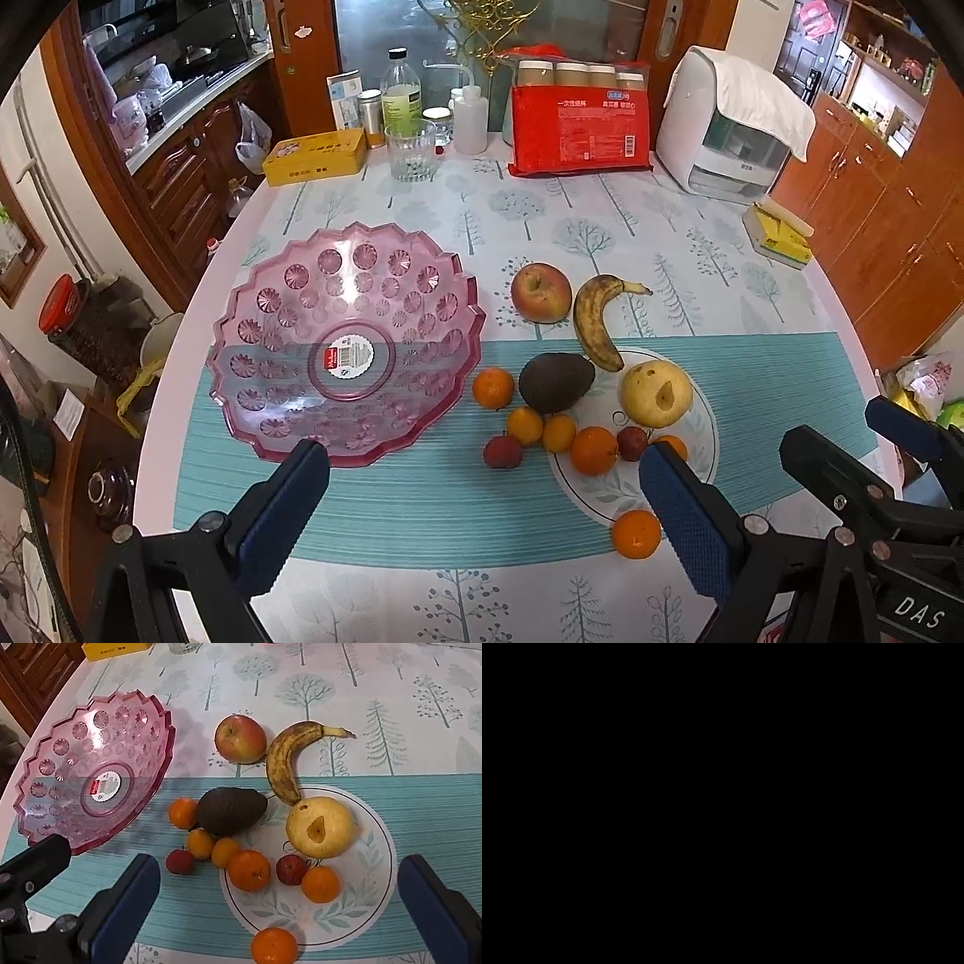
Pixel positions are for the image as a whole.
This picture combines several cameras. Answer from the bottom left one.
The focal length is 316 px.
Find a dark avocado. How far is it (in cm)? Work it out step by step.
Position in the image: (230, 811)
Edge pixels: (196, 812), (265, 812)
Span in pixels = 265 − 196 = 69 px
Physical span ≈ 7.9 cm
Depth = focal length × physical span / span in pixels = 316 × 7.9 / 69 = 36.2 cm
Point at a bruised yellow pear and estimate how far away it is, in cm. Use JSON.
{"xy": [320, 826], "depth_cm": 32.2}
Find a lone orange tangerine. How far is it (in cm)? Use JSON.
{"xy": [274, 949], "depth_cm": 26.3}
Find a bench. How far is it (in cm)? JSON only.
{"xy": [458, 702], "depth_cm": 47.8}
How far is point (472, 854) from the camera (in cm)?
33.0
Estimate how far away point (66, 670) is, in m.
1.382
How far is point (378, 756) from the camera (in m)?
0.424
